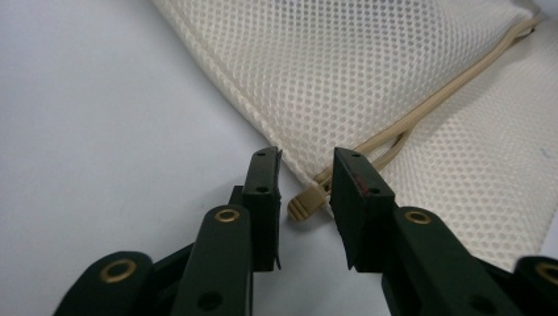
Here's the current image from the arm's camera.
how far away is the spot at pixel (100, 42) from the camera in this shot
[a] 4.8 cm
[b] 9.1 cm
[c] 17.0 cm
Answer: [c]
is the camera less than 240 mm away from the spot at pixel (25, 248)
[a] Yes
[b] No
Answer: [a]
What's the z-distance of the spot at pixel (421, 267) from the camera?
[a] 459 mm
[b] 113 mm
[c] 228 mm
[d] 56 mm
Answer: [d]
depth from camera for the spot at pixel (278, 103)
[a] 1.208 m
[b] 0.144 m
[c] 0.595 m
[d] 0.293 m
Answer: [b]
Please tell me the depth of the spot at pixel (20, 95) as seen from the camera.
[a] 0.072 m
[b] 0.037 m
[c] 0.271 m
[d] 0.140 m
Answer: [d]
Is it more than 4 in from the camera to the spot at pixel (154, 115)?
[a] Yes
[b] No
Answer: [a]
